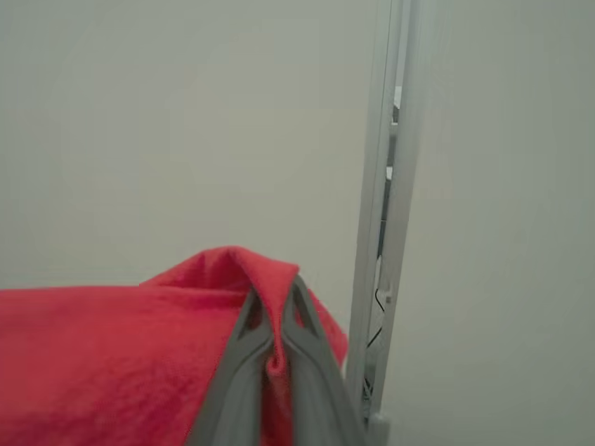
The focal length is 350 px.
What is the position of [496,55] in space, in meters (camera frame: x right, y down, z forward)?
(0.211, -0.177, 0.396)

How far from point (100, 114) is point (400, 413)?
2.130 ft

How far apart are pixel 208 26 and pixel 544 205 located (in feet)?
1.52

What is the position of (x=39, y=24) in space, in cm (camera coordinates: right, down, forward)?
(-38.6, -29.8, 51.0)

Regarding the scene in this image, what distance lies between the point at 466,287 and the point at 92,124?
0.59m

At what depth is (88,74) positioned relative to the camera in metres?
0.51

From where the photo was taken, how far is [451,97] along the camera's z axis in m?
0.41

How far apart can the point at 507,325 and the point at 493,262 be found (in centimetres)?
9.3

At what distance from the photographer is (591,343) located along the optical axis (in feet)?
1.54

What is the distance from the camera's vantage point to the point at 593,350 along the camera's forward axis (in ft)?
1.55

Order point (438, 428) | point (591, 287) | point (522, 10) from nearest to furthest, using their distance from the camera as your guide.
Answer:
point (522, 10) < point (591, 287) < point (438, 428)

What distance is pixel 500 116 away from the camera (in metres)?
0.41

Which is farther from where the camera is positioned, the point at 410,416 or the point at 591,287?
the point at 410,416

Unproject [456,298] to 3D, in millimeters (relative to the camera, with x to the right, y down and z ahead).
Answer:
(208, 99, 461)

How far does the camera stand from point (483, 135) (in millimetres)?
416

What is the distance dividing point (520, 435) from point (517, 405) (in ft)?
0.20

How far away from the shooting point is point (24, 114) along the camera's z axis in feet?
1.80

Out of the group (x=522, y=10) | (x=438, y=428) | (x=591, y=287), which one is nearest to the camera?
(x=522, y=10)

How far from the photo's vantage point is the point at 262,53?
45.4 cm

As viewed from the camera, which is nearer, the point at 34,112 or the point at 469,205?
the point at 469,205

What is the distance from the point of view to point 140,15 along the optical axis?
477 millimetres

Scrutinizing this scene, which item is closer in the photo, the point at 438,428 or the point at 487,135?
the point at 487,135

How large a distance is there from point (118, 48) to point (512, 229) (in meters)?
0.57
